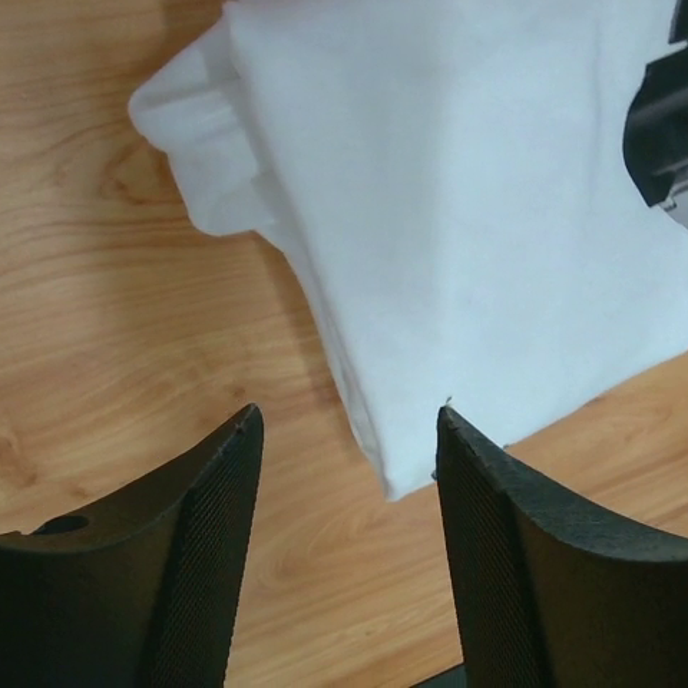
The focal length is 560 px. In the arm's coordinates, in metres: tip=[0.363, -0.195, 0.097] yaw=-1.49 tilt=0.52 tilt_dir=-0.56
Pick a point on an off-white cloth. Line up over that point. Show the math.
Off-white cloth: pixel (420, 149)
Going straight down, the gripper lands at: (280, 310)
Gap right in the picture ≈ 0.035 m
Gap up in the picture ≈ 0.064 m
Picture right, in the arm's axes = (cos(yaw), sin(yaw)) = (cos(-1.49), sin(-1.49)) = (0.081, -0.997)
Picture up, in the arm's axes = (-sin(yaw), cos(yaw)) = (0.997, 0.081)
Move = gap right × picture right + gap up × picture up = 0.035 × (0.081, -0.997) + 0.064 × (0.997, 0.081) = (0.067, -0.030) m
Goal = tip + move = (0.363, -0.195) + (0.067, -0.030) = (0.430, -0.225) m
Distance to move = √(0.067² + (-0.030)²) = 0.073 m
Lined up before moving (within 0.02 m)? 0.073 ≥ 0.02, so no
